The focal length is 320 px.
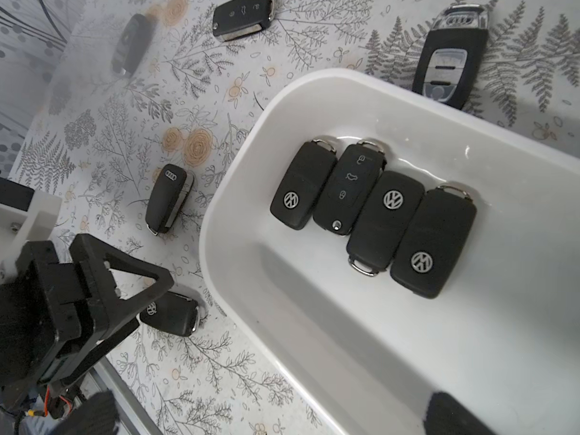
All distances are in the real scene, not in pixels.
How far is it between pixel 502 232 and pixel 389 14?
7.20 inches

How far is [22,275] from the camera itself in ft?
0.622

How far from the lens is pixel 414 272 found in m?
0.209

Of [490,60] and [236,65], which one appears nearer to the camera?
[490,60]

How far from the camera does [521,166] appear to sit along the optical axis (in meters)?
0.170

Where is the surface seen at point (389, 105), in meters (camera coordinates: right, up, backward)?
(0.059, 0.062, -0.201)

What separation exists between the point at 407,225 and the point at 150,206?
0.243 meters

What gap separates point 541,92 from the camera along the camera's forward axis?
0.219 m

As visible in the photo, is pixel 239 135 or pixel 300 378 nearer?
pixel 300 378

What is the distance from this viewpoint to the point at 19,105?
527 millimetres

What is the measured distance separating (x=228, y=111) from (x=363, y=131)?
145 mm

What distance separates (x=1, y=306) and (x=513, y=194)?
1.003 ft

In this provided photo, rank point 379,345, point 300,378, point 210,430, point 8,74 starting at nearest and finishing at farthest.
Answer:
point 300,378 → point 379,345 → point 210,430 → point 8,74

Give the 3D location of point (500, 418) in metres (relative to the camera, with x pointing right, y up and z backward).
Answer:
(0.122, -0.109, -0.192)

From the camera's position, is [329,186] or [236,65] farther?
[236,65]

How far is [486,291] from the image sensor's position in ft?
0.675

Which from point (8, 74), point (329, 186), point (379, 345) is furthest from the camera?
point (8, 74)

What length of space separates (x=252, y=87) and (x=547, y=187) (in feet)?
0.811

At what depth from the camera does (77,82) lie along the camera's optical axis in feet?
1.500

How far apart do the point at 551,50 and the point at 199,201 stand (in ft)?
0.951

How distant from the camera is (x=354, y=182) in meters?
0.237

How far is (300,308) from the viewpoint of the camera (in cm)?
25.1

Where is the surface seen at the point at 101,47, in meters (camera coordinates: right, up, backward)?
(-0.269, 0.226, -0.448)
